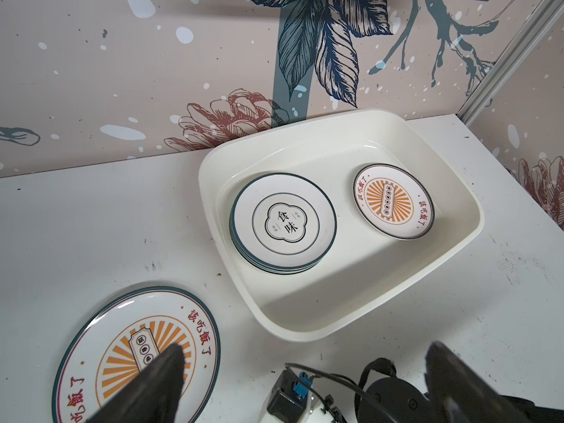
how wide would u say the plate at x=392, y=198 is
18.1 cm

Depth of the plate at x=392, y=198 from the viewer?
56.6 cm

